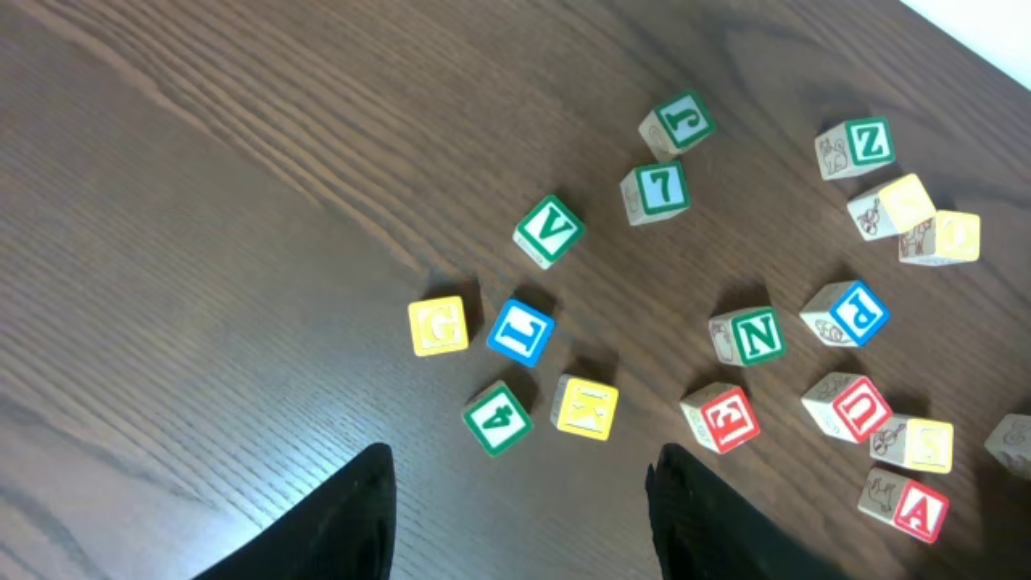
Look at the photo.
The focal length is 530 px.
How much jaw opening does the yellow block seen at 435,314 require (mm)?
Close to 30 millimetres.
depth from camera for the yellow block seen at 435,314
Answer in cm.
Its depth is about 29.3 centimetres.
